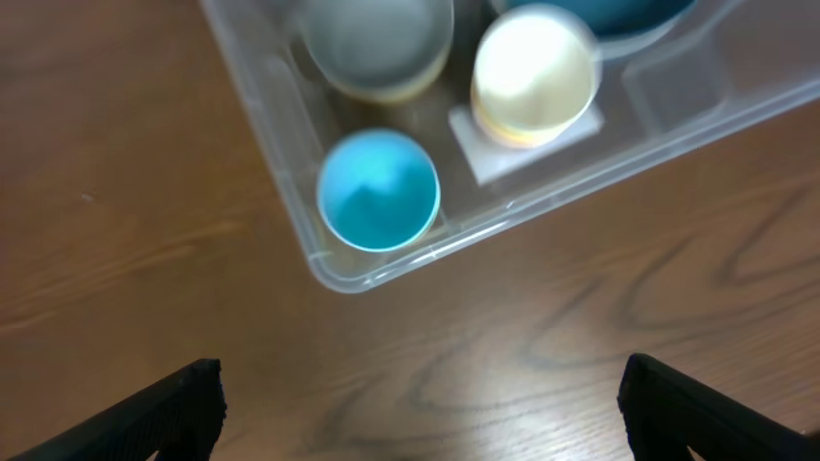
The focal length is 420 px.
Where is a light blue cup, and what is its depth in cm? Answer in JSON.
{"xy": [379, 190], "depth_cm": 31.1}
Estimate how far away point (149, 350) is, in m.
0.407
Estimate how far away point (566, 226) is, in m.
0.383
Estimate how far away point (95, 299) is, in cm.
41.3
